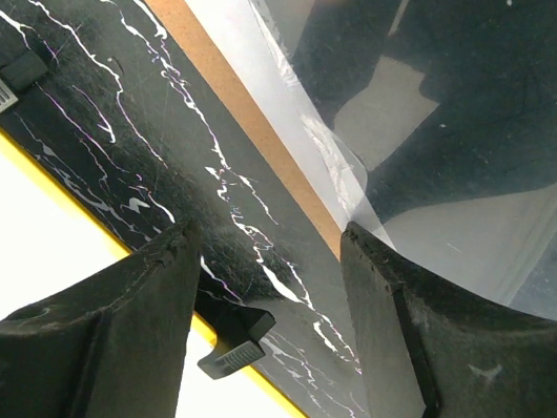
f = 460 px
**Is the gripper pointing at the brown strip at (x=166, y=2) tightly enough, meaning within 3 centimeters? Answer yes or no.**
No.

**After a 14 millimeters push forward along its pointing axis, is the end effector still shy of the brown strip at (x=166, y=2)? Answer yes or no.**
Yes.

